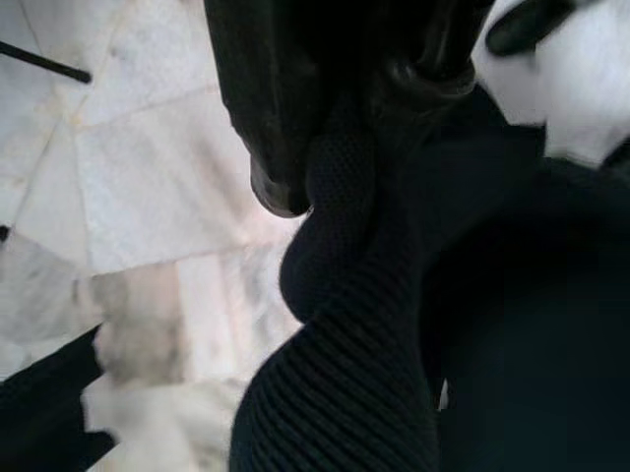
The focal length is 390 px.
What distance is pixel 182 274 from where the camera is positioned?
2.803 ft

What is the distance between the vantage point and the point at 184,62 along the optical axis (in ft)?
2.429

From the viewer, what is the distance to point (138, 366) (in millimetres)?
946

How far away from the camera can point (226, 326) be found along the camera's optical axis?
2.818ft

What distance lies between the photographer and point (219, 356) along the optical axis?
2.896ft

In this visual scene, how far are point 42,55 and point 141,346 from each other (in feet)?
2.175

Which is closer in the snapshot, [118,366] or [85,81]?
[85,81]

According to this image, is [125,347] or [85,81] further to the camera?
[125,347]

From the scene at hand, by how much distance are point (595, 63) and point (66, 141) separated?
991 mm

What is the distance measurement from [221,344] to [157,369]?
0.636 feet

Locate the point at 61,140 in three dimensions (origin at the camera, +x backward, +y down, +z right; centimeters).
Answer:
(-84.4, -22.2, -54.9)

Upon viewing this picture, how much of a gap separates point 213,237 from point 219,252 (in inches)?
1.30

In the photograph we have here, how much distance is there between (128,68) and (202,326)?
555mm

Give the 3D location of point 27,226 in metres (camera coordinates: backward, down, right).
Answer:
(-0.921, -0.037, -0.680)

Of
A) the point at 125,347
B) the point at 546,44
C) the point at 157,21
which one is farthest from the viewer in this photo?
the point at 125,347

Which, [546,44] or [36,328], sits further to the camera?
[36,328]

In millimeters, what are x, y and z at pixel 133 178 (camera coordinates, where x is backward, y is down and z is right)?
(-826, -135, -384)

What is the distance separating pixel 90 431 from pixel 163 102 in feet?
2.399

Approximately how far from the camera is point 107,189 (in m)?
0.848

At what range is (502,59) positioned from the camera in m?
0.627

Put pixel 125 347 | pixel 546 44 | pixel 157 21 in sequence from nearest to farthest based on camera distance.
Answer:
pixel 546 44, pixel 157 21, pixel 125 347

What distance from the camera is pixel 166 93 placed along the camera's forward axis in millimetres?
764

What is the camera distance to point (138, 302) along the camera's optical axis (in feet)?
2.950
